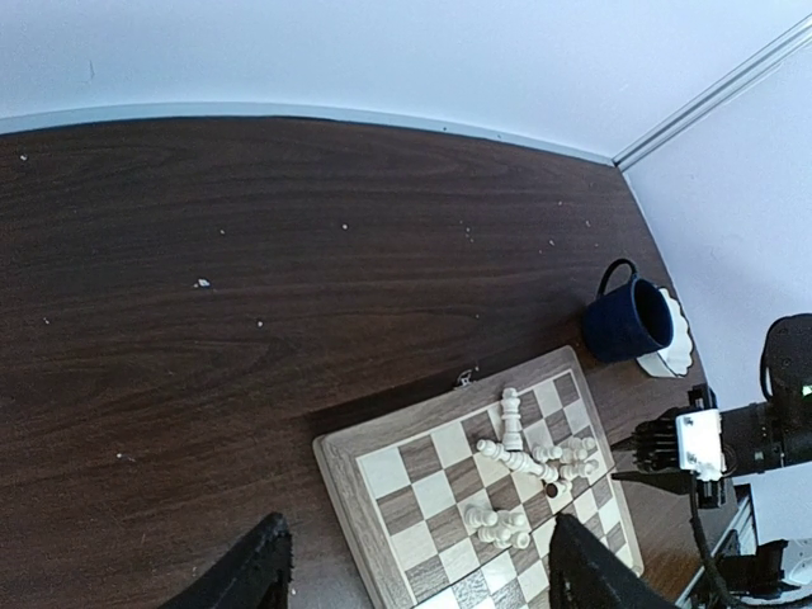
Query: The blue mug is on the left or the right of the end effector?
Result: Right
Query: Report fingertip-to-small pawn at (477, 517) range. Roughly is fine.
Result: About 25 centimeters
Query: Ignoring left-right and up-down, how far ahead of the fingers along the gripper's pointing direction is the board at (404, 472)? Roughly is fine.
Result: About 16 centimeters
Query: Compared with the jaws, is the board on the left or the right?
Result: Left
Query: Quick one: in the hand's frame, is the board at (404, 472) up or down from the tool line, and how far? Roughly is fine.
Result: Down: 14 centimeters
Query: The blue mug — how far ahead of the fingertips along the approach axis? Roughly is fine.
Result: About 33 centimeters
